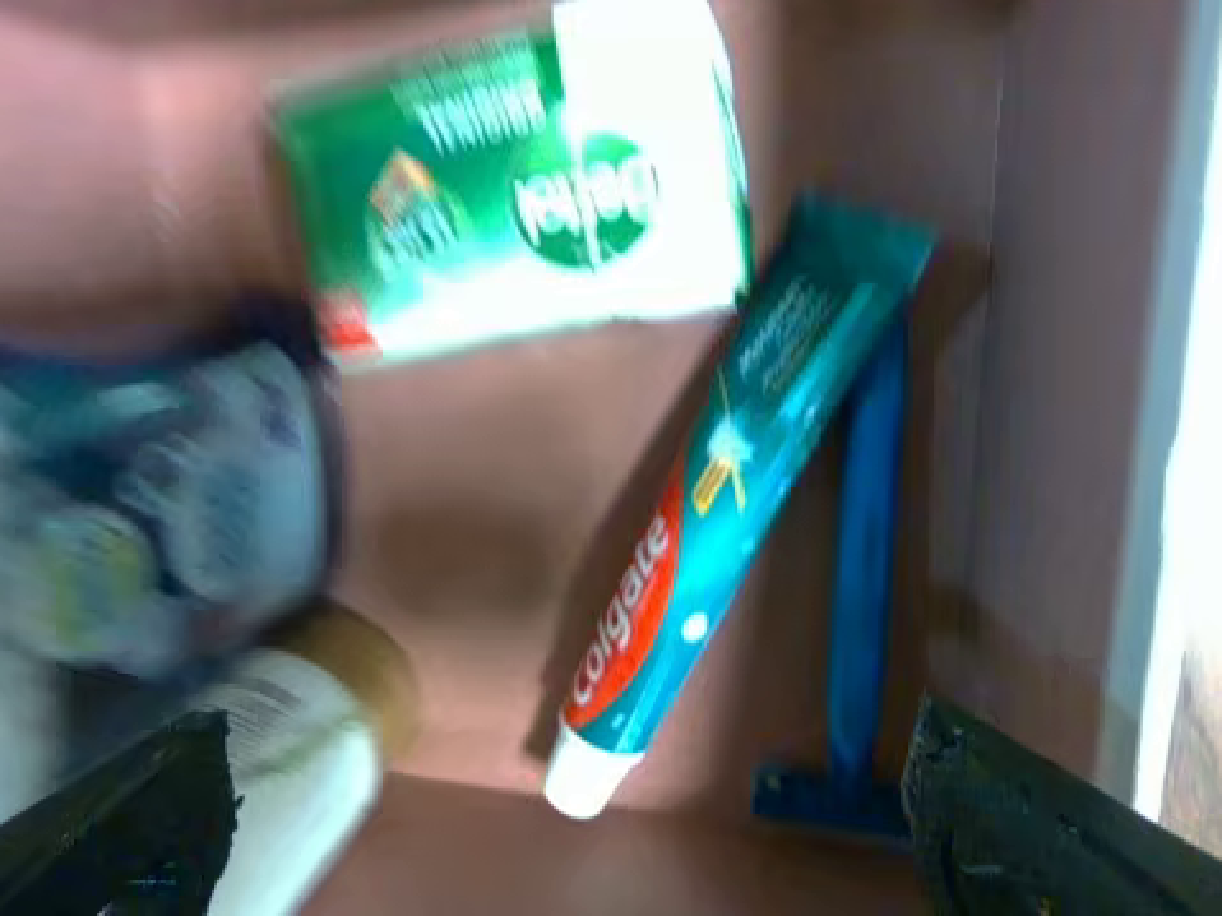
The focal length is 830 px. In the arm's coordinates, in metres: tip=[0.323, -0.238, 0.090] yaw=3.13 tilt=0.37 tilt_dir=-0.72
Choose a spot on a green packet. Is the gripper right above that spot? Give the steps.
Green packet: pixel (521, 167)
Going straight down, the gripper lands at: (659, 544)
Gap right in the image ≈ -0.025 m
Gap up in the image ≈ 0.073 m
Image right, in the arm's axes = (cos(yaw), sin(yaw)) = (cos(3.13), sin(3.13)) = (-1.000, 0.012)
Image up, in the arm's axes = (-sin(yaw), cos(yaw)) = (-0.012, -1.000)
Move = gap right · image right + gap up · image up = -0.025 · (-1.000, 0.012) + 0.073 · (-0.012, -1.000) = (0.024, -0.073) m
New position = tip + move = (0.323, -0.238) + (0.024, -0.073) = (0.347, -0.311) m
Length of the move = √(0.024² + (-0.073)²) = 0.077 m
Lined up (within 0.02 m)? 0.077 ≥ 0.02, so no
